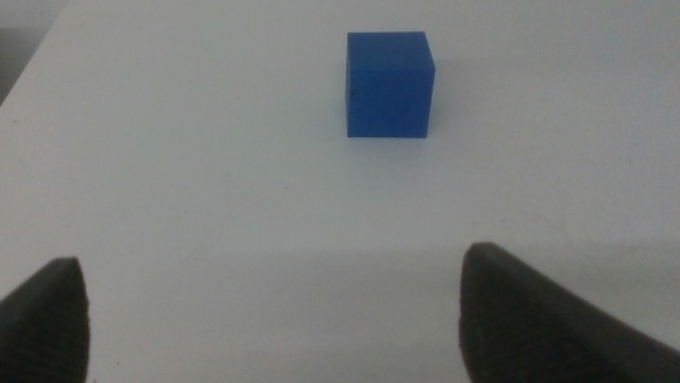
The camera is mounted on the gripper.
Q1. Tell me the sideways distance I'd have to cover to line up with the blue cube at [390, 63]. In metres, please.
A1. right by 0.072 m

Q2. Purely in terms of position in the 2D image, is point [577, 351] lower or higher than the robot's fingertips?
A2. lower

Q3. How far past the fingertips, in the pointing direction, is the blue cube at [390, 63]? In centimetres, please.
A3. 24.5 cm

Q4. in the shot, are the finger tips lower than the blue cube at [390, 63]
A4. yes

